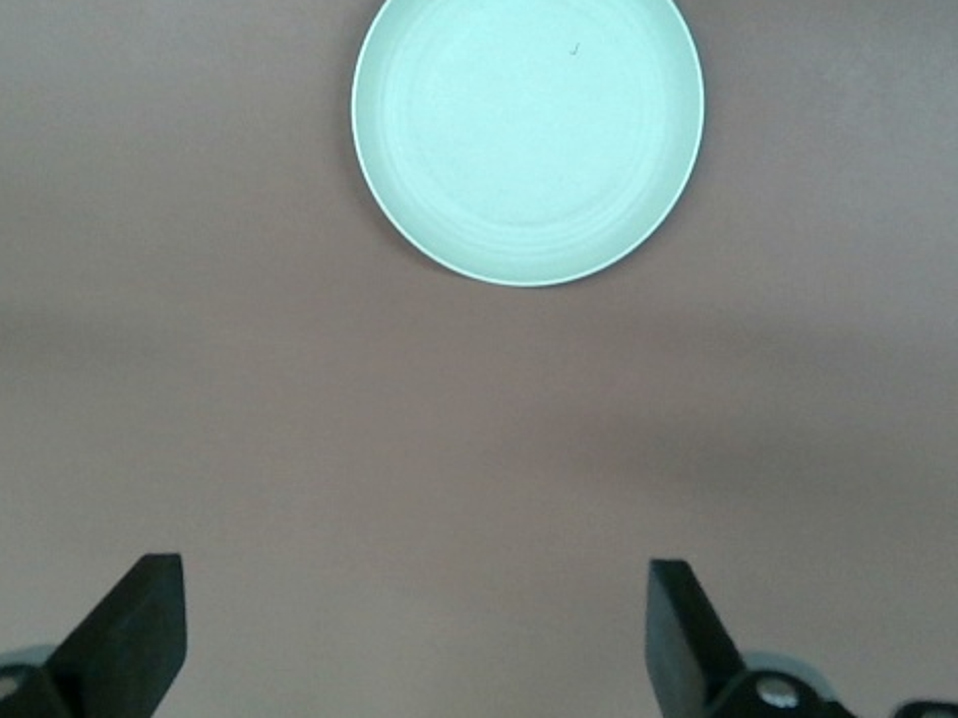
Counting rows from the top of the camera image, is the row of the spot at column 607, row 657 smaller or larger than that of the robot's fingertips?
larger

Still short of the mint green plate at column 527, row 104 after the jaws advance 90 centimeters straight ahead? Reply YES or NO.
NO

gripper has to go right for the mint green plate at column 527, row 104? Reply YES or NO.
YES

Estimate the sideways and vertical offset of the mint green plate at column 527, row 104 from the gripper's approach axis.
right 4.9 centimeters, up 14.0 centimeters

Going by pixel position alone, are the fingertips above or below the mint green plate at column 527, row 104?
below

